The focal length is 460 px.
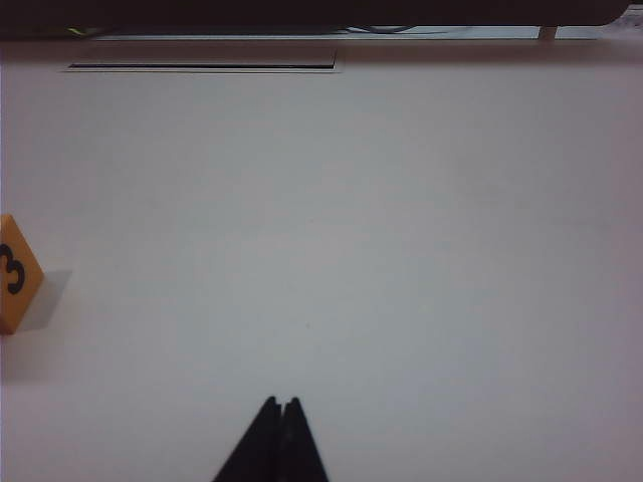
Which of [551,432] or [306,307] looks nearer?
[551,432]

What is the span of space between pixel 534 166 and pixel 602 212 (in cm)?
7.2

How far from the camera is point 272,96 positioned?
0.523m

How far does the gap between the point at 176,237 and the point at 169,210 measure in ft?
0.125

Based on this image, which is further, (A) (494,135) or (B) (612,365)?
(A) (494,135)

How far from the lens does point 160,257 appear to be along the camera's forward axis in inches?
11.98

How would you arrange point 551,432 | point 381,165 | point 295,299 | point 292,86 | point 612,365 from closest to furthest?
point 551,432, point 612,365, point 295,299, point 381,165, point 292,86

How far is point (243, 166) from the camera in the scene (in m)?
0.400

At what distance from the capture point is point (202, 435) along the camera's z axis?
204mm

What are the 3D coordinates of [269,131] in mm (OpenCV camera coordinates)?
(-57, -108, 454)

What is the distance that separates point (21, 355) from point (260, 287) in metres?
0.131

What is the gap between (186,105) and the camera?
0.510 meters

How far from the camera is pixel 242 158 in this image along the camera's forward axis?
16.21 inches

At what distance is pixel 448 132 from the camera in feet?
1.434

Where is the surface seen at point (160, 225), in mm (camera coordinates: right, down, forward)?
(-122, -10, 334)

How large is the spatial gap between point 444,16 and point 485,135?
330mm

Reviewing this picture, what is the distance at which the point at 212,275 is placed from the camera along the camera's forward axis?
0.288 m

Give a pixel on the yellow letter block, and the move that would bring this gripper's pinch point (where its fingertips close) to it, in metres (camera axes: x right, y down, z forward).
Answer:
[17,272], offset (-0.170, -0.018, 0.170)
